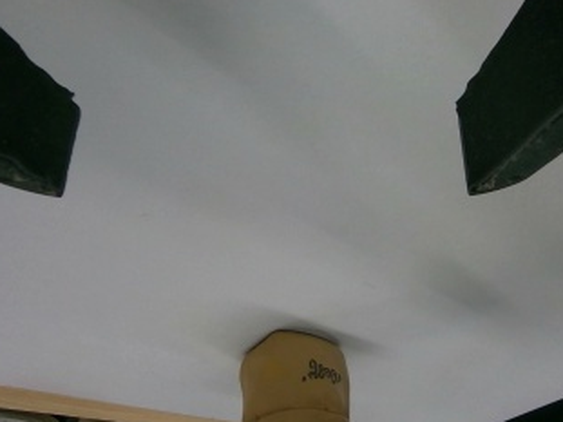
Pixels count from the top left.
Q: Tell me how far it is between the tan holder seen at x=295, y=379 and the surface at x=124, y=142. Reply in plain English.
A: Around 191 millimeters.
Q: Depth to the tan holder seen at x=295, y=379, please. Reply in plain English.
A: 270 millimeters from the camera.
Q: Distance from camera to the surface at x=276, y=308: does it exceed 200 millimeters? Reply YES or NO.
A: YES
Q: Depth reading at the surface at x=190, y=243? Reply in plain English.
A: It's 222 millimeters away.
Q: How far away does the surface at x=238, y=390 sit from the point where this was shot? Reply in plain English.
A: 367 millimeters from the camera.
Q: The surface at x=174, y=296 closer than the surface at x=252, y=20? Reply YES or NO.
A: NO
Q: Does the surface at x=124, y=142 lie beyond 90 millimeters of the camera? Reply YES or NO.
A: YES
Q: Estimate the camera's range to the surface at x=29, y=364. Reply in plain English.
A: Close to 295 millimeters.
